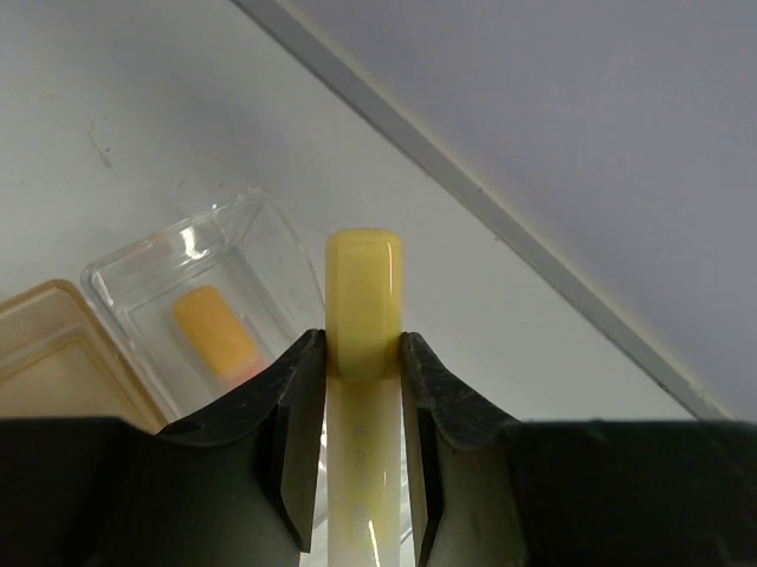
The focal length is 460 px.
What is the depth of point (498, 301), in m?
0.33
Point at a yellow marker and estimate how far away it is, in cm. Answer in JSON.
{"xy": [363, 295], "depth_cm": 13.1}
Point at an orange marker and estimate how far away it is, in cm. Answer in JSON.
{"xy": [217, 331], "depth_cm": 22.8}
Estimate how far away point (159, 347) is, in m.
0.23
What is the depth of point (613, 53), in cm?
25.0
